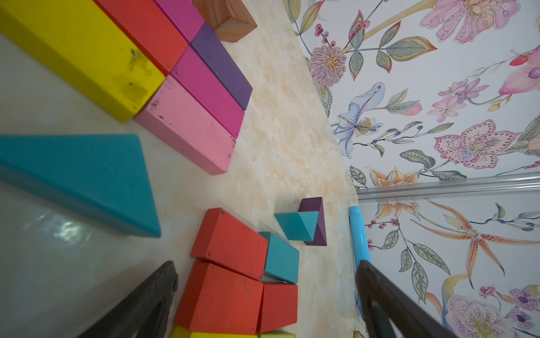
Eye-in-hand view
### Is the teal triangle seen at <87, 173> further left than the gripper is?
Yep.

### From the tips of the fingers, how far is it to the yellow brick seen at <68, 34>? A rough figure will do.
Roughly 13 centimetres.

